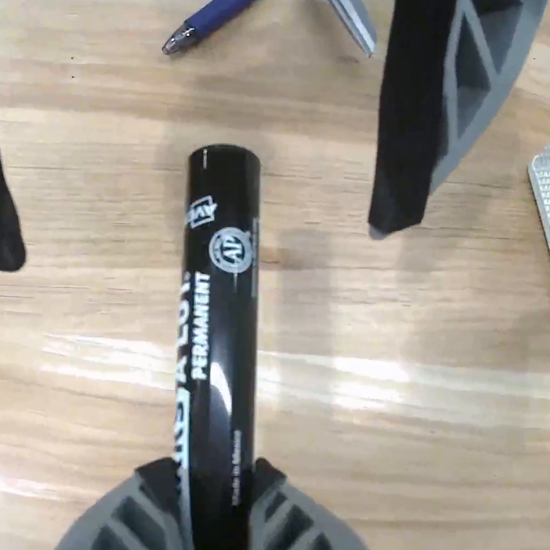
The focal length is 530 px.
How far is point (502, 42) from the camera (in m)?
0.097
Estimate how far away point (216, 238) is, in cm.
12.1
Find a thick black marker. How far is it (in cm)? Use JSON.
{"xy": [216, 339], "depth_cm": 11.6}
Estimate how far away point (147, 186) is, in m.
0.221
